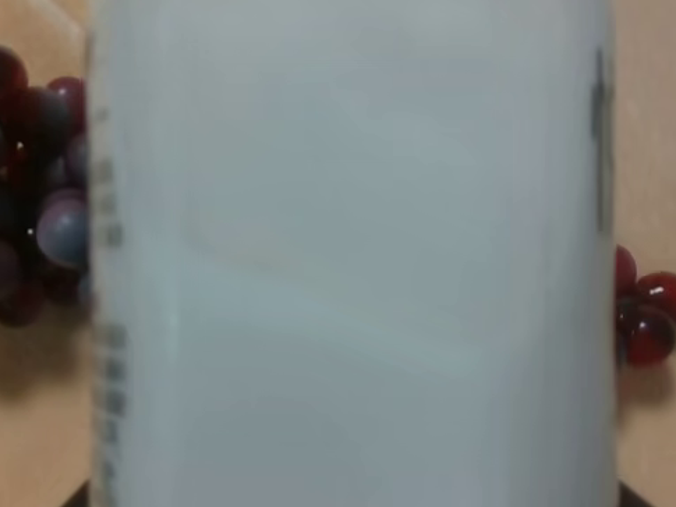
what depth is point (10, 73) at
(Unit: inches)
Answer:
Approximately 9.8 in
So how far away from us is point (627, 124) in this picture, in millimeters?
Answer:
Approximately 306 mm
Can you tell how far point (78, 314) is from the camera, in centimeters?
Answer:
Approximately 28.7 cm
